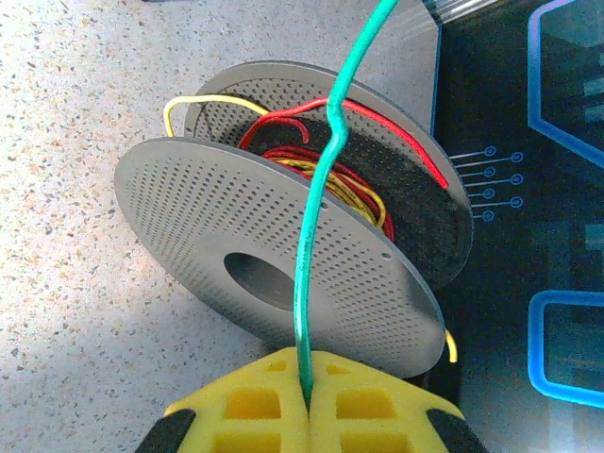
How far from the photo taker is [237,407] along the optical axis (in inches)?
2.82

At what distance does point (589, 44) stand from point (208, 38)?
0.562m

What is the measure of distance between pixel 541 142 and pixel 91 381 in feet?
2.041

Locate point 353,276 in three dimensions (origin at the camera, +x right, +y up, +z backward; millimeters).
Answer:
(21, -19, -156)

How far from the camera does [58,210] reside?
22.6 centimetres

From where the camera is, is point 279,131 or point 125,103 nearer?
point 279,131

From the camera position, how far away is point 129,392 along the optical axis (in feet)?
0.820

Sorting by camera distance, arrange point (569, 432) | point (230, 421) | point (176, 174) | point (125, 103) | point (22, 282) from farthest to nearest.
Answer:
point (569, 432) > point (125, 103) > point (22, 282) > point (176, 174) > point (230, 421)

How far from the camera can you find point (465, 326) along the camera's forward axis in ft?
1.769

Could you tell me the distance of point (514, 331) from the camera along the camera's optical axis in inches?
19.55

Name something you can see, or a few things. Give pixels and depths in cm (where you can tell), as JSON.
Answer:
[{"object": "spool", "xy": [236, 217], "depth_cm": 16.6}, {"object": "green cable", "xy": [311, 236]}]

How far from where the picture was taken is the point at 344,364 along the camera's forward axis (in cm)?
8.0

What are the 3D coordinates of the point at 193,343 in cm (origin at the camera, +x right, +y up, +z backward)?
(-8.5, -8.9, -28.7)

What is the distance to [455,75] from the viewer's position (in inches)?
26.75

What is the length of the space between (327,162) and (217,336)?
0.258 m

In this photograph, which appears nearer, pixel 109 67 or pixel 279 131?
pixel 279 131

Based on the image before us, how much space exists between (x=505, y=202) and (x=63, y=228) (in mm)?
560

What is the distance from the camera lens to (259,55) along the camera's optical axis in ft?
1.161
